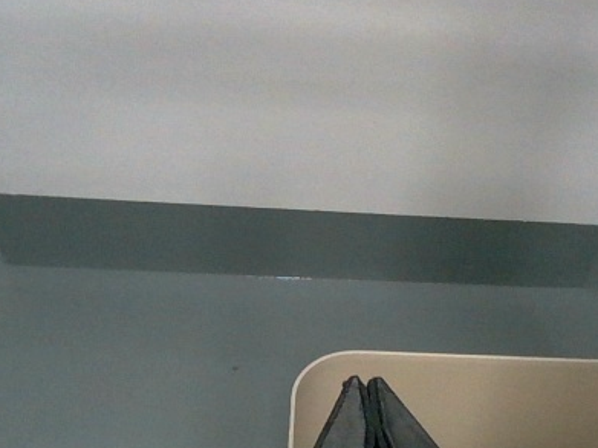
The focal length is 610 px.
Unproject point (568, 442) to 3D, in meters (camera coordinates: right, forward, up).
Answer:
(0.229, 0.500, -0.185)

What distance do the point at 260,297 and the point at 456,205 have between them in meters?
0.302

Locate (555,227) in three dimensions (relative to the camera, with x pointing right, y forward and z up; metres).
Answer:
(0.364, 0.866, -0.005)

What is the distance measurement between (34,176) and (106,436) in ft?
1.231

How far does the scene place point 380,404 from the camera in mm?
87

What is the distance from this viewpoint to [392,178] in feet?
2.700

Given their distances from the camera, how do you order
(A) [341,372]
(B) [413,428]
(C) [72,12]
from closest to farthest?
(B) [413,428]
(A) [341,372]
(C) [72,12]

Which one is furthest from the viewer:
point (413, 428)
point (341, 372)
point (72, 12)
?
point (72, 12)

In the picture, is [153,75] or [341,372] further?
[153,75]

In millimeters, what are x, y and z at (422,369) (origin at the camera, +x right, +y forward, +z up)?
(93, 451, -109)

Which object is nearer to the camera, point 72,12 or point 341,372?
point 341,372

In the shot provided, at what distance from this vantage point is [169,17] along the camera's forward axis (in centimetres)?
71.7

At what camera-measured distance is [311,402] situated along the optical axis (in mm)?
444

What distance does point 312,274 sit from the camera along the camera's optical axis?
2.977 ft

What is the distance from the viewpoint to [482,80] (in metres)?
0.753

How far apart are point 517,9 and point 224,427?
1.884ft

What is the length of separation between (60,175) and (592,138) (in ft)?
2.300

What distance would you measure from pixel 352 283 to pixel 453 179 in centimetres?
21.2

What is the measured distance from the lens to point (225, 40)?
72.9 centimetres

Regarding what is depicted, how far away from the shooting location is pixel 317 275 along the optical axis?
910 millimetres

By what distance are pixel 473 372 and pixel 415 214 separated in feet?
1.383

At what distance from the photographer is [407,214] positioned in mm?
855
